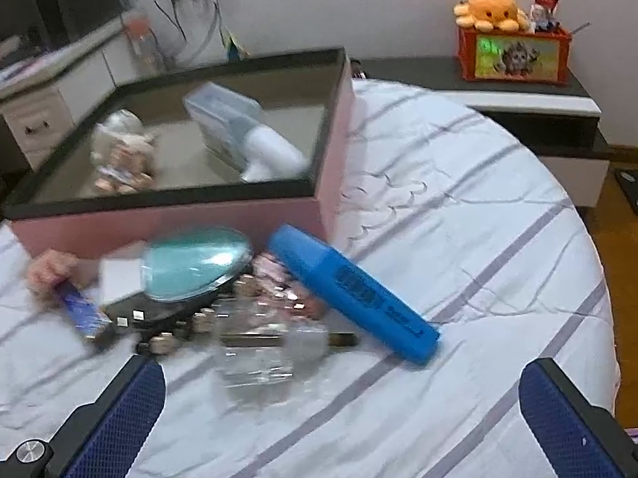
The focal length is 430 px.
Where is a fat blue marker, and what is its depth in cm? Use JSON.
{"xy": [355, 293], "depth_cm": 21.5}
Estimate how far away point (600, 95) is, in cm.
127.4
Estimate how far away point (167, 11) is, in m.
1.277
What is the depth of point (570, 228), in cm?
26.2
